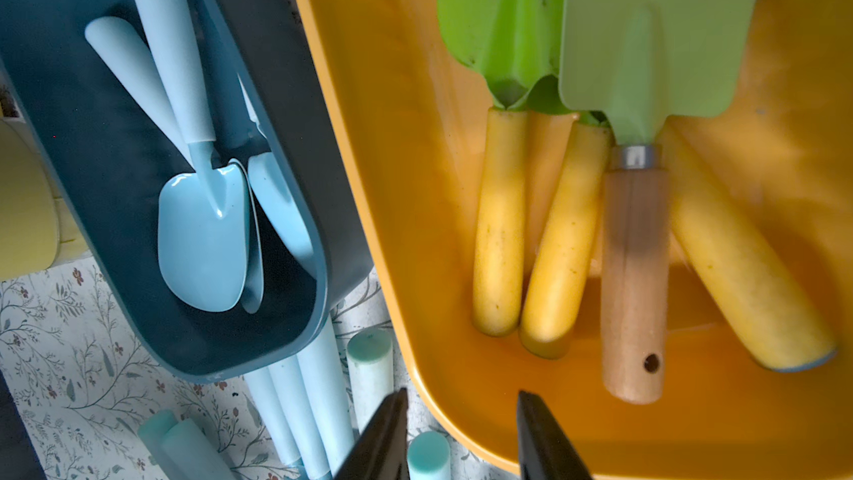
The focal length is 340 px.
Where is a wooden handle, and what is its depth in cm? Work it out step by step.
Position in the image: (636, 190)
Opposite edges: (630, 402), (637, 169)
Span in the image = √((637 − 630)² + (402 − 169)²) = 233 px
Real span ≈ 7.7 cm
Depth = focal length × real span / span in the image = 340 × 7.7 / 233 = 11.2 cm
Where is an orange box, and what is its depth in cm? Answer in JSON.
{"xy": [835, 143], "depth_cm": 10.9}
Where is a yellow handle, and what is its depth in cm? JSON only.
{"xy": [764, 303], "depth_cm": 11.5}
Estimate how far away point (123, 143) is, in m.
0.22
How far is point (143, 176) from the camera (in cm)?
21.9
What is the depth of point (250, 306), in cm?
21.6
